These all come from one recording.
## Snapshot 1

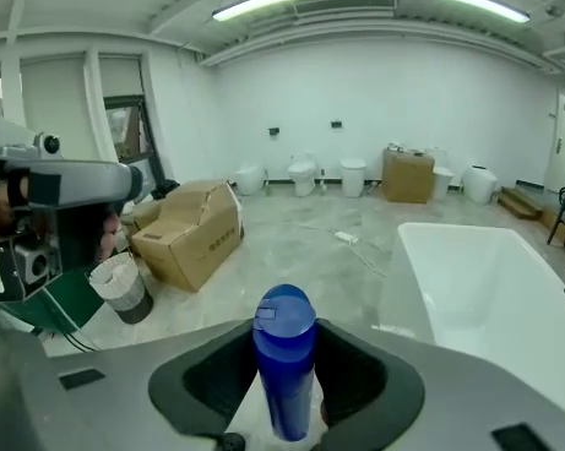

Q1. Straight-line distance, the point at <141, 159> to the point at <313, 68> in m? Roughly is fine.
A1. 3.0

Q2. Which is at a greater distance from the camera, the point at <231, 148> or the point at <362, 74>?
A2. point at <231, 148>

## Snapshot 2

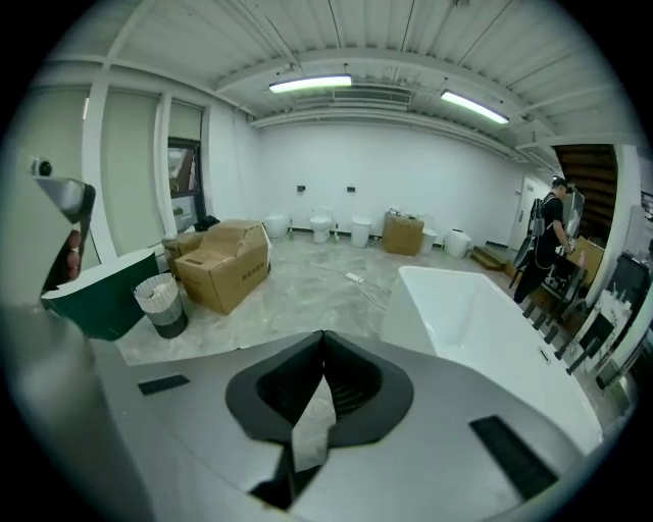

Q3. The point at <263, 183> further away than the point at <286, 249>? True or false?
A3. true

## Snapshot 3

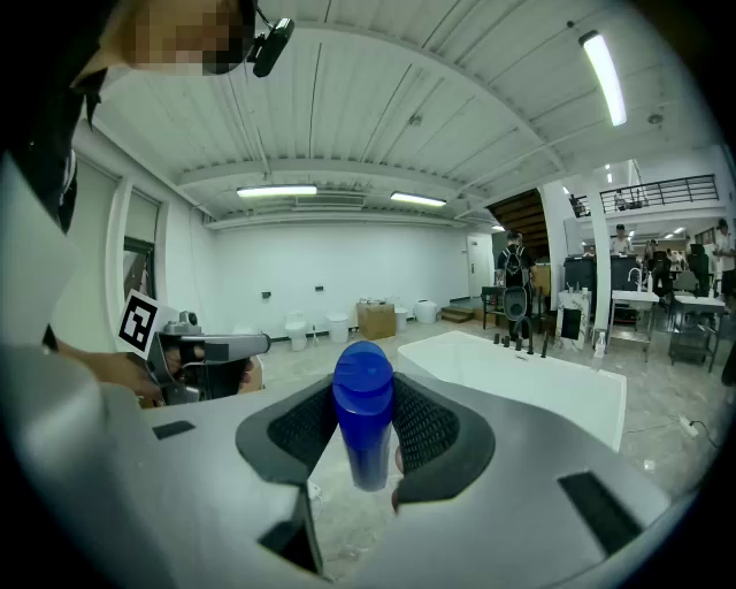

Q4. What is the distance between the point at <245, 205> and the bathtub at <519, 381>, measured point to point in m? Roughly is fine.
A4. 4.4

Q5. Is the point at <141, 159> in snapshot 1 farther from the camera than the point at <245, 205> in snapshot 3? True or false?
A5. false

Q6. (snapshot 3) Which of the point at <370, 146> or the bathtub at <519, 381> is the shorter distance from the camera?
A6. bathtub at <519, 381>

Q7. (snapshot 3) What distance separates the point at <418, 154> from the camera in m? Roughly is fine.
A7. 2.1

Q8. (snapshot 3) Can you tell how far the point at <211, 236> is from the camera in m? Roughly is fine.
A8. 2.7

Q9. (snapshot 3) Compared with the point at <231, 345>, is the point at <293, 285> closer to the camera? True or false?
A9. false

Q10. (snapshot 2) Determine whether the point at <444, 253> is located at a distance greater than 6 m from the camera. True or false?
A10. false

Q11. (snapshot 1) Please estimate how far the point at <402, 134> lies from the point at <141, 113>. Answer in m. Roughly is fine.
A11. 4.0

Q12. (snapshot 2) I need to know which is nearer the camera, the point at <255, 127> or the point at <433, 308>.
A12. point at <433, 308>

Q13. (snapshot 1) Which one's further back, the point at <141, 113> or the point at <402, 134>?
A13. point at <402, 134>

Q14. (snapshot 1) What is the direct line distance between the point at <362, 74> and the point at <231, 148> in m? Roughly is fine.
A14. 2.7

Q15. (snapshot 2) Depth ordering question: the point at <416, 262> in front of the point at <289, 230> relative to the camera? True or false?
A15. true

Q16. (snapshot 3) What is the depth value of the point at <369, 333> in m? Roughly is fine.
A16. 3.2

